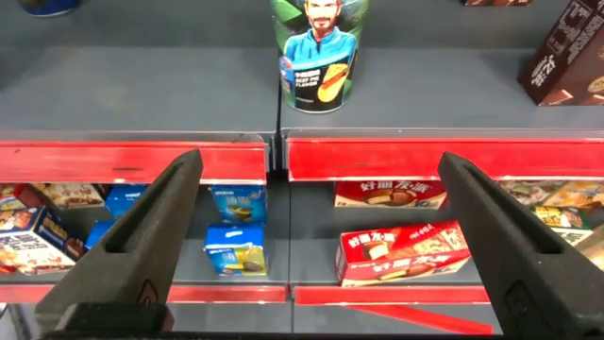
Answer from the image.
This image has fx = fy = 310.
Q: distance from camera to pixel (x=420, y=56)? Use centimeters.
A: 35.1
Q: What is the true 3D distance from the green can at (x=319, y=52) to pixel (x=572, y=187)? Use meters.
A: 0.619
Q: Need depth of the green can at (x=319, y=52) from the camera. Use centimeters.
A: 25.5
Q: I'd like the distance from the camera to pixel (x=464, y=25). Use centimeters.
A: 39.1
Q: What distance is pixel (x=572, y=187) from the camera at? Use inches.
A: 23.2
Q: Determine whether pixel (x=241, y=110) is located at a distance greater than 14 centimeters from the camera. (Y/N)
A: Y
